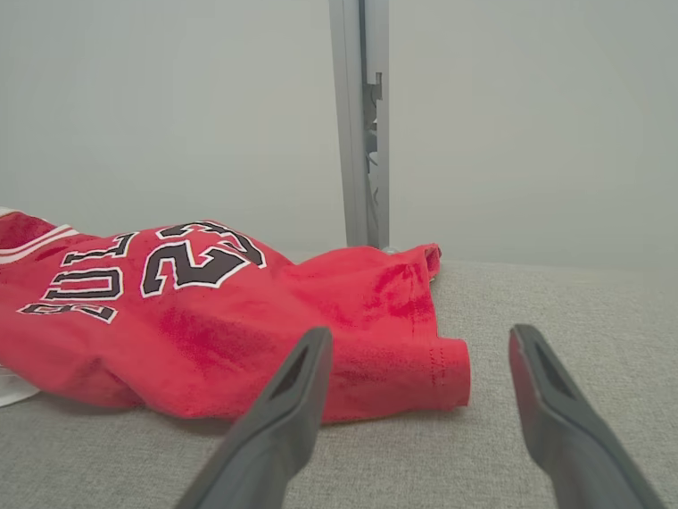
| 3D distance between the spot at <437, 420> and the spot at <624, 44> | 55 centimeters. |
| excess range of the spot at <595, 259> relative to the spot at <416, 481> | 45 centimeters. |
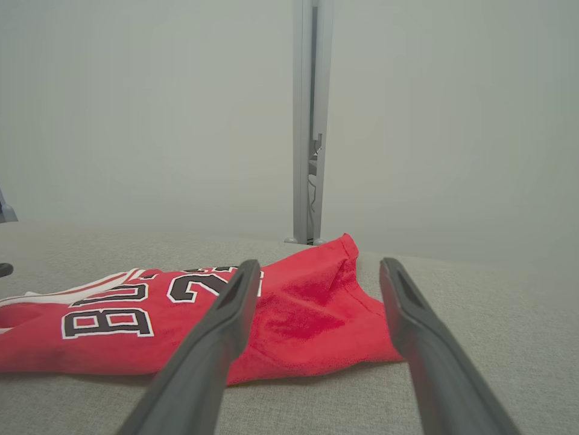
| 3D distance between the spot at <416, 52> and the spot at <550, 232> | 49 centimeters. |
